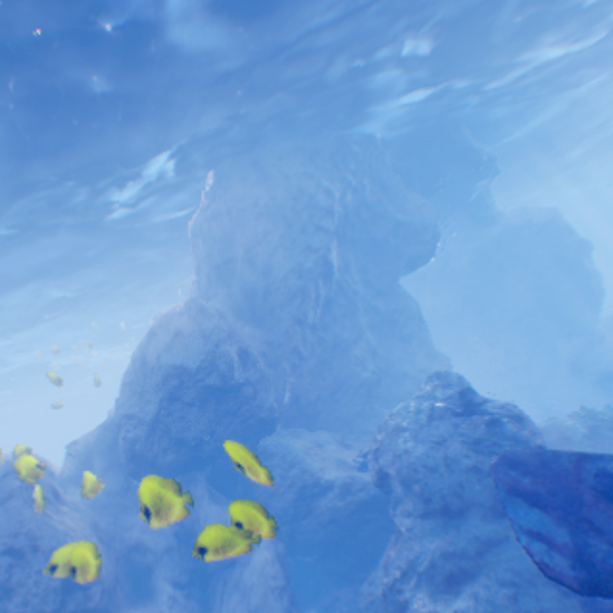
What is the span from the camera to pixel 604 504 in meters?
7.76

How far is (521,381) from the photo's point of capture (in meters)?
33.9

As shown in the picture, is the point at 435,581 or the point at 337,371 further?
the point at 337,371

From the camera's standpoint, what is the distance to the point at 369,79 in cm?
1803

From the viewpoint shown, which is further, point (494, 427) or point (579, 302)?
point (579, 302)

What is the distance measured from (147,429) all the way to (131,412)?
0.65 meters

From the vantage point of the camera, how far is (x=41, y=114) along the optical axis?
12540mm

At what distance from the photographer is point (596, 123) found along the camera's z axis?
34924mm

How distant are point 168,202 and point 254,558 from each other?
12.3 m

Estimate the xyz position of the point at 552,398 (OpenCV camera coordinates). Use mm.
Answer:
(11304, 4637, 31259)

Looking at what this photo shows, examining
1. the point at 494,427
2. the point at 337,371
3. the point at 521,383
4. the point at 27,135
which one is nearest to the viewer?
the point at 494,427

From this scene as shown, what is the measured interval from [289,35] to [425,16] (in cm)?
367

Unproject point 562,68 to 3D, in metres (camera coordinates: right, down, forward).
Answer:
(8.11, -7.56, 23.97)

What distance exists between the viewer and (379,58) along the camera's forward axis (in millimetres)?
17051

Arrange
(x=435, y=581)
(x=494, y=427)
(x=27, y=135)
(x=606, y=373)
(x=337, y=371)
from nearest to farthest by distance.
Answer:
(x=435, y=581), (x=494, y=427), (x=27, y=135), (x=337, y=371), (x=606, y=373)

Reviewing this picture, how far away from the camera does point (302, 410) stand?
1652 centimetres

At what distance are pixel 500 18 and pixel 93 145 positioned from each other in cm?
1067

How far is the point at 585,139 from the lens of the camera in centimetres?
3757

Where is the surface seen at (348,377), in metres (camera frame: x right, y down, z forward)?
(1.12, 2.15, 18.20)

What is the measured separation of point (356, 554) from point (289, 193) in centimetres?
1009

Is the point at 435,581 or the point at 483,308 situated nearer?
the point at 435,581

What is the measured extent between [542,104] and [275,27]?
55.6ft

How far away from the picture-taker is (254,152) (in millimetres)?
19086
